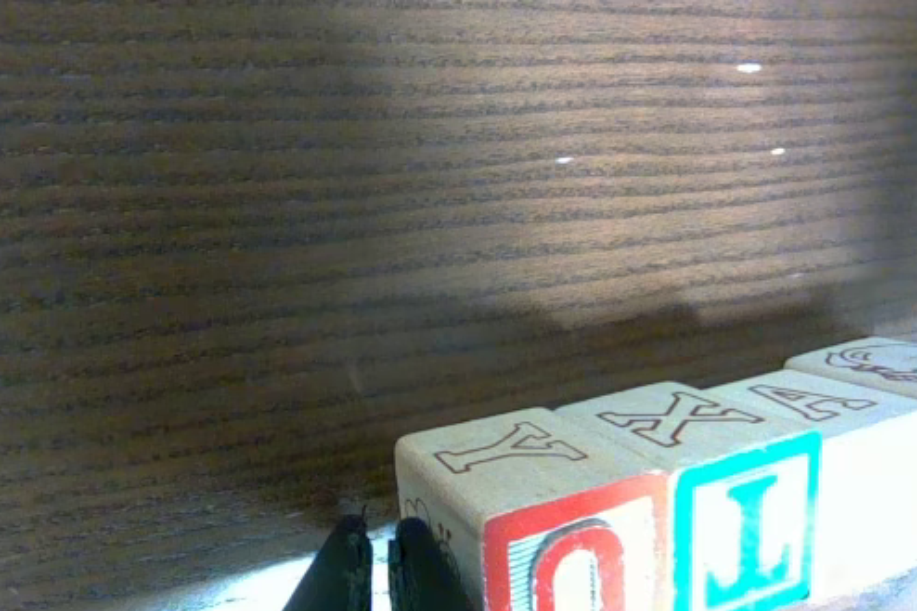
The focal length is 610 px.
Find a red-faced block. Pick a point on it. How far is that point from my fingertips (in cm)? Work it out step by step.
Where the fingertips would meet: pixel (374, 549), depth ≈ 9.5 cm
Red-faced block: pixel (572, 559), depth ≈ 7.9 cm
Forward = object depth − fingertip depth = 7.9 − 9.5 = -1.6 cm
Right of the fingertips ≈ 2.6 cm
Down from the fingertips ≈ -0.4 cm
Straight-line distance = √(forward² + right² + down²) = √((-1.6)² + 2.6² + (-0.4)²) = 3.1 cm
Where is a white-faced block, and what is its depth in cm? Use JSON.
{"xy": [878, 472], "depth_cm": 9.8}
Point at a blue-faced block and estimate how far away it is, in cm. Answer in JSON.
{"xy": [739, 530], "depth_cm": 8.8}
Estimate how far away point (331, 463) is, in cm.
9.7
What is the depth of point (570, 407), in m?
0.108
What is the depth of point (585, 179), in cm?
10.4
